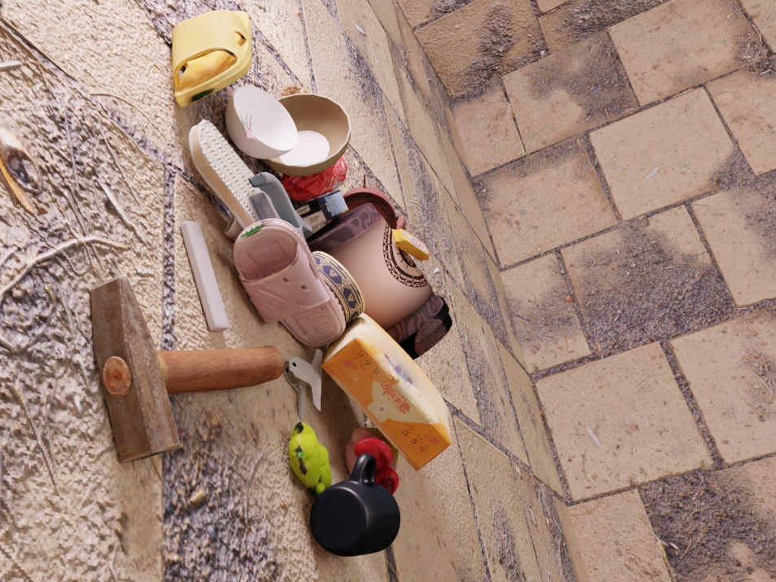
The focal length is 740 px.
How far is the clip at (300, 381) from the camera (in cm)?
97.6
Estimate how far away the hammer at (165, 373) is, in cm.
76.2
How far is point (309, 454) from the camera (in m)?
0.88
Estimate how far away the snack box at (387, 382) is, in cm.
103.8
